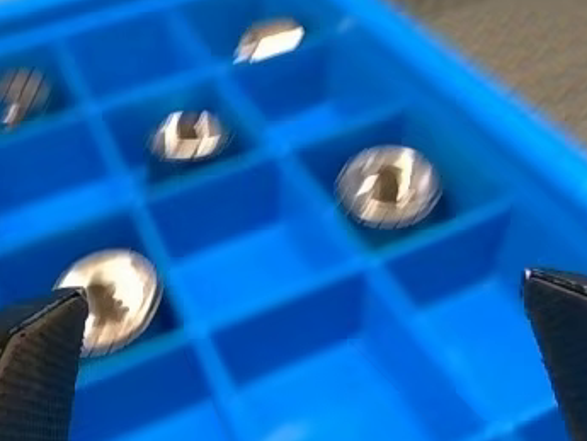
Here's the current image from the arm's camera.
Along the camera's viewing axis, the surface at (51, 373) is eighty-six millimetres out.
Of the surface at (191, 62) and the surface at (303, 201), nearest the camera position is the surface at (303, 201).
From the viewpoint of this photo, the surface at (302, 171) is two hundred twenty-two millimetres away.
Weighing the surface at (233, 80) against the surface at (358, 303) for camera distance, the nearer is the surface at (358, 303).
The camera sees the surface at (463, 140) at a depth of two hundred thirteen millimetres.
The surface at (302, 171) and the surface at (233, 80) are fifty-four millimetres apart.
